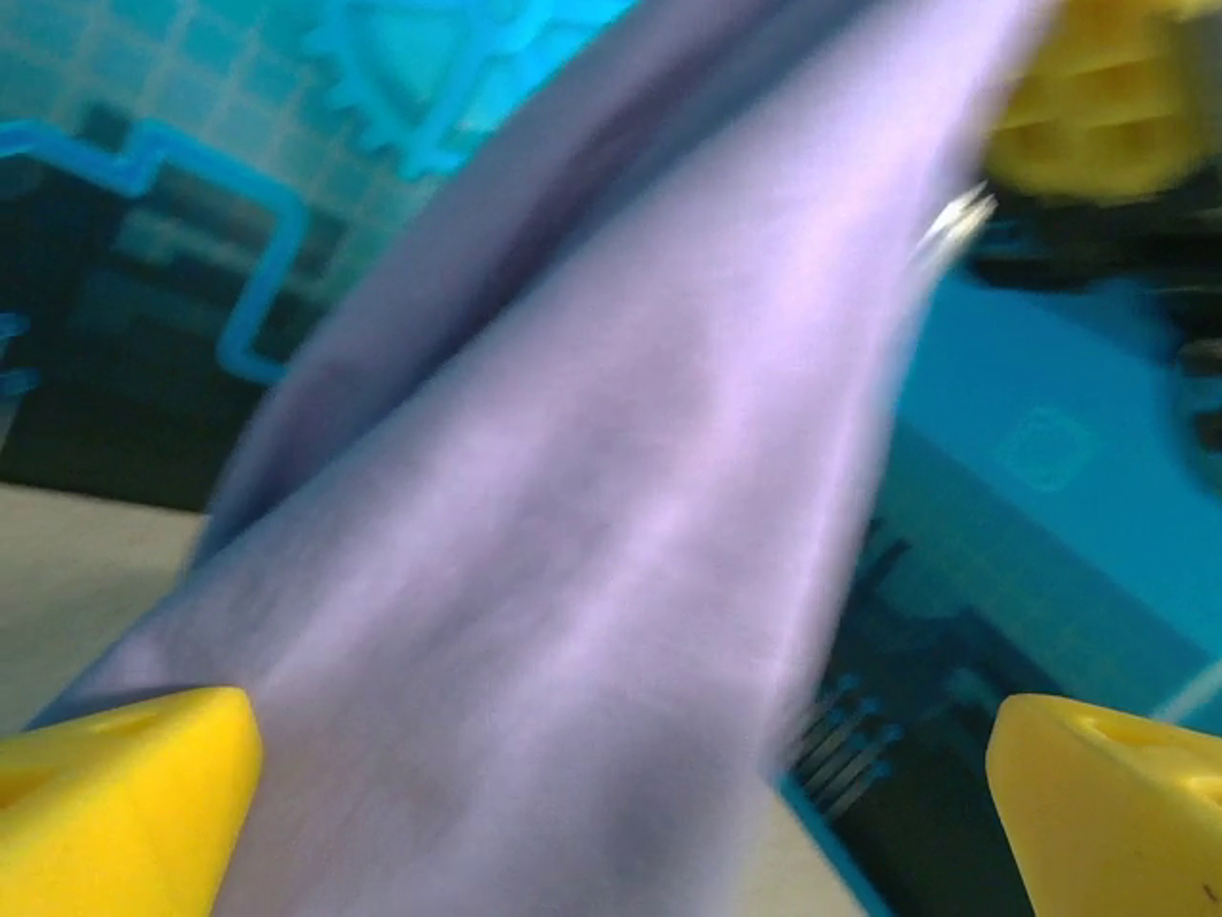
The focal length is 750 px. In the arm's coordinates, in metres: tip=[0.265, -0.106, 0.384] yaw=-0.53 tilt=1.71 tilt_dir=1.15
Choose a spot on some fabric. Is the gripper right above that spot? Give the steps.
Fabric: at (516, 581)
Where the gripper would land: (537, 832)
Error right in the image ≈ -0.019 m
Error up in the image ≈ 0.013 m
Image right, in the arm's axes = (cos(yaw), sin(yaw)) = (cos(-0.53), sin(-0.53)) = (0.863, -0.506)
Image up, in the arm's axes = (-sin(yaw), cos(yaw)) = (0.506, 0.863)
Move = error right × image right + error up × image up = -0.019 × (0.863, -0.506) + 0.013 × (0.506, 0.863) = (-0.010, 0.021) m
New position = tip + move = (0.265, -0.106) + (-0.010, 0.021) = (0.255, -0.085) m
Length of the move = √((-0.010)² + 0.021²) = 0.023 m
Lined up (within 0.02 m)? 0.023 ≥ 0.02, so no
